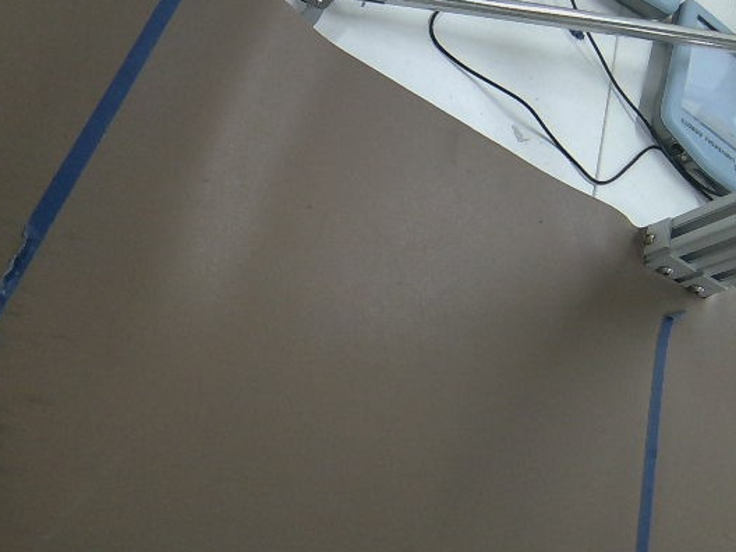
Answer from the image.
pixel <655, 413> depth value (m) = 0.456
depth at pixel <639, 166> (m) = 0.696
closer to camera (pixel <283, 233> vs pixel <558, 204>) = pixel <283, 233>
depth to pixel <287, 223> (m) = 0.368
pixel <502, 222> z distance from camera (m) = 0.443
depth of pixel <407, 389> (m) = 0.372
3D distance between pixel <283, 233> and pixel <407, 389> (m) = 0.114
